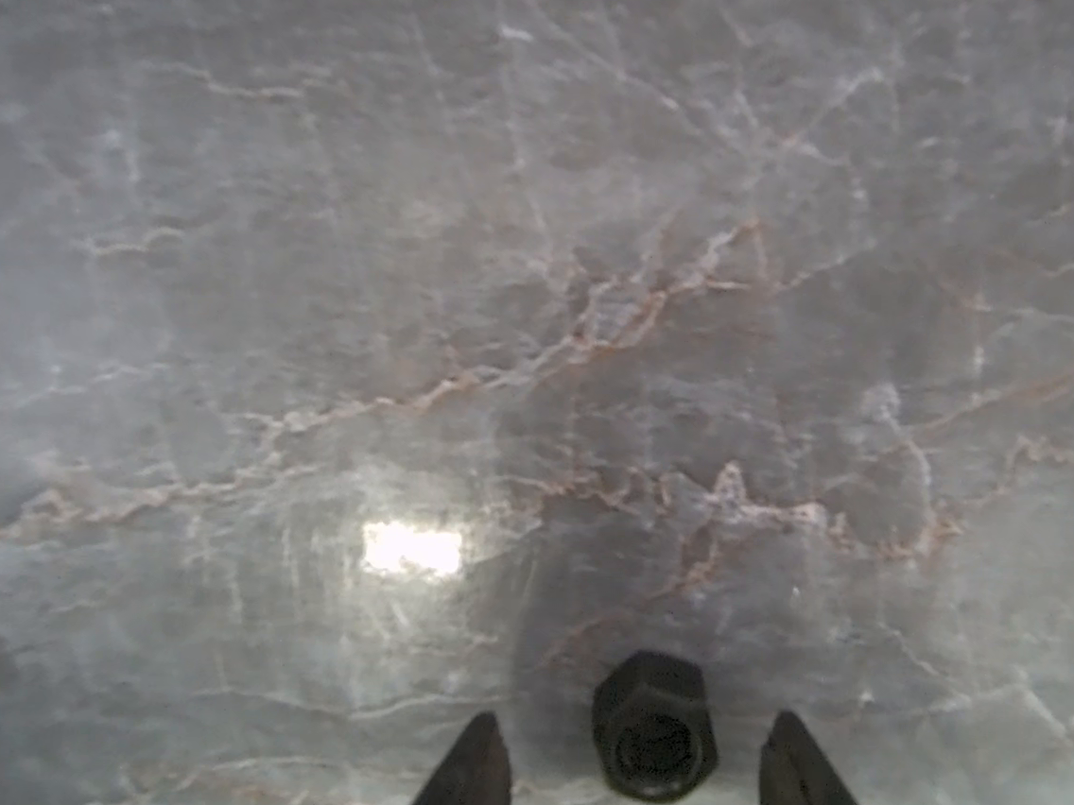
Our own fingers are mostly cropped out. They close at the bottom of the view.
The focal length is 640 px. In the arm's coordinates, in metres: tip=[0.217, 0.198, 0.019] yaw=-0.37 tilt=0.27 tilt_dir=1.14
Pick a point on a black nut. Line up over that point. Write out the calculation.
Black nut: at (653, 729)
Where the gripper would land: (629, 760)
Error right in the image ≈ 0.003 m
Error up in the image ≈ 0.002 m
Image right, in the arm's axes = (cos(yaw), sin(yaw)) = (cos(-0.37), sin(-0.37)) = (0.932, -0.362)
Image up, in the arm's axes = (-sin(yaw), cos(yaw)) = (0.362, 0.932)
Move = error right × image right + error up × image up = 0.003 × (0.932, -0.362) + 0.002 × (0.362, 0.932) = (0.004, 0.001) m
New position = tip + move = (0.217, 0.198) + (0.004, 0.001) = (0.221, 0.199) m
Distance to move = √(0.004² + 0.001²) = 0.004 m
Lined up already (within 0.02 m)? 0.004 < 0.02, so yes
